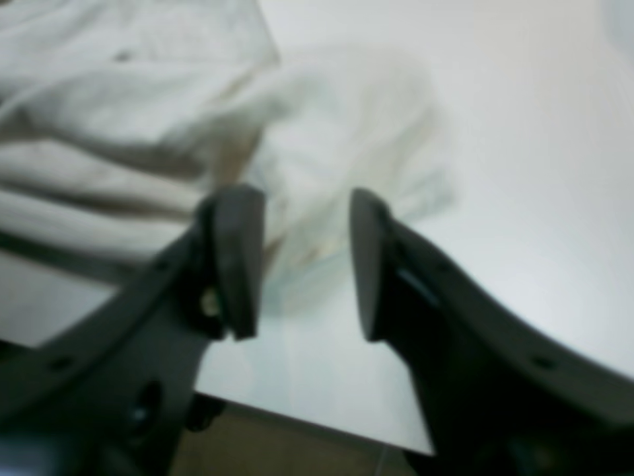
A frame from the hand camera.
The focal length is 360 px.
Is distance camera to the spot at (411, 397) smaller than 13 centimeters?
no
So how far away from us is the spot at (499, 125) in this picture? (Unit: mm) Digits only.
193
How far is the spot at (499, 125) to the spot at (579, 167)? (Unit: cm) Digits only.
4.5
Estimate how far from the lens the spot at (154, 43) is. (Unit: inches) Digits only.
7.9
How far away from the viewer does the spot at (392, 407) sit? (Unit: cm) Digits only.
21.7
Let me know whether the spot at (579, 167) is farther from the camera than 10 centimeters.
yes
